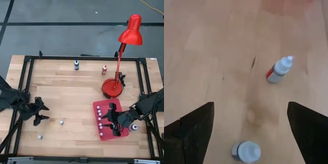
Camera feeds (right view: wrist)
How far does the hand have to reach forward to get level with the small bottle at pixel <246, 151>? approximately 5 mm
